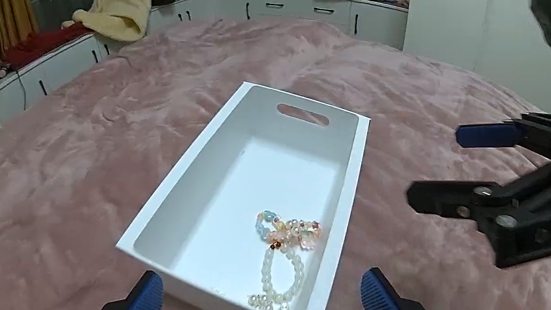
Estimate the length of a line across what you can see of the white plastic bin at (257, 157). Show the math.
Physical size ≈ 18.4 cm
Opposite edges: (165, 178), (345, 235)
Size in the image = √((345 − 165)² + (235 − 178)²) = 189 px
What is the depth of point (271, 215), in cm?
37.8
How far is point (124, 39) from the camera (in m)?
1.335
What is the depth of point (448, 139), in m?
0.490
